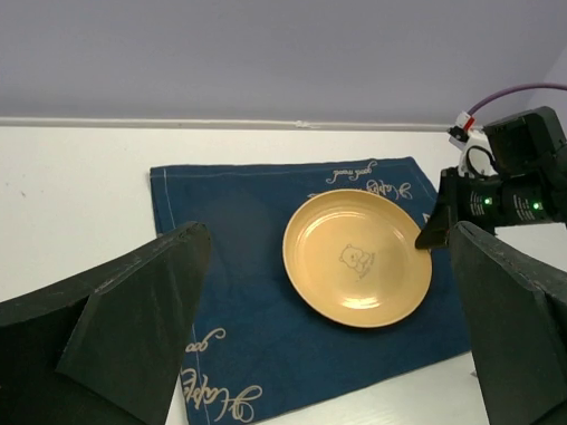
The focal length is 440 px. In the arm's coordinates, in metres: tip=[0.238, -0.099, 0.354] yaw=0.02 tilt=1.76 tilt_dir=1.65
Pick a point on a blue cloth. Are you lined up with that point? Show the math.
Blue cloth: pixel (267, 357)
Spot straight below the gripper: below the picture
Offset right in the picture ≈ 0.018 m
Offset up in the picture ≈ 0.135 m
Picture right, in the arm's axes = (cos(yaw), sin(yaw)) = (cos(0.02), sin(0.02)) = (1.000, 0.020)
Picture up, in the arm's axes = (-sin(yaw), cos(yaw)) = (-0.020, 1.000)
Move = offset right × picture right + offset up × picture up = 0.018 × (1.000, 0.020) + 0.135 × (-0.020, 1.000) = (0.015, 0.135) m
Target = tip + move = (0.238, -0.099) + (0.015, 0.135) = (0.253, 0.036) m
Length of the move = √(0.015² + 0.135²) = 0.136 m
Lined up (within 0.02 m)? 0.136 ≥ 0.02, so no
